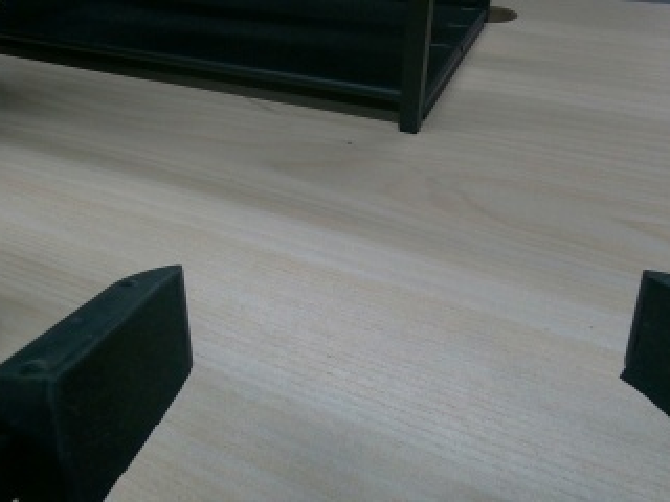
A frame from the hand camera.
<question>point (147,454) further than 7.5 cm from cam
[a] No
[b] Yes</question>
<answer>b</answer>
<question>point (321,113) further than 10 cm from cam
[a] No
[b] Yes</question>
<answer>b</answer>
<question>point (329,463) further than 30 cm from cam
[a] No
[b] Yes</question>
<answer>a</answer>
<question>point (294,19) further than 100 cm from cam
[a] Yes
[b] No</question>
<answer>b</answer>
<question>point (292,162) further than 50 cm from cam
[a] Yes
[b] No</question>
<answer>b</answer>
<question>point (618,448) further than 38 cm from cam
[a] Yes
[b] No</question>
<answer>b</answer>
